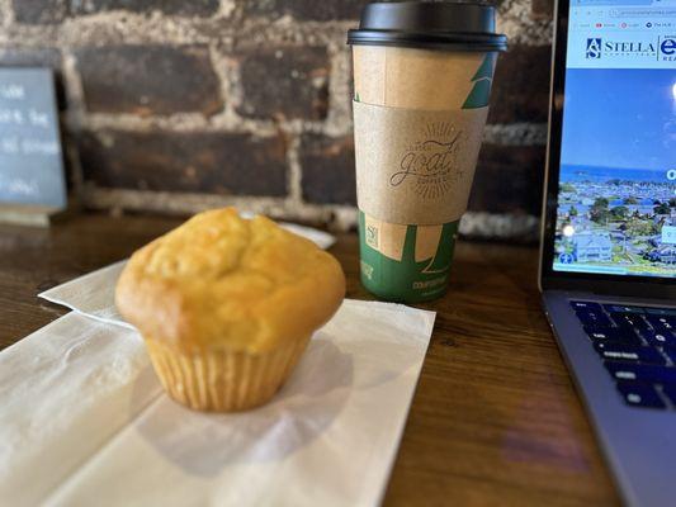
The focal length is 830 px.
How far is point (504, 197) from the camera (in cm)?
53.8
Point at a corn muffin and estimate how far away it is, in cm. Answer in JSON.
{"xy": [227, 307], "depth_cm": 33.9}
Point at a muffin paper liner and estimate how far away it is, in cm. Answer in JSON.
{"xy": [223, 375], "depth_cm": 34.8}
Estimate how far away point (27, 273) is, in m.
0.496
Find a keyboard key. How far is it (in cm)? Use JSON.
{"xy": [629, 352], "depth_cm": 38.1}
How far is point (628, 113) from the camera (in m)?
0.435
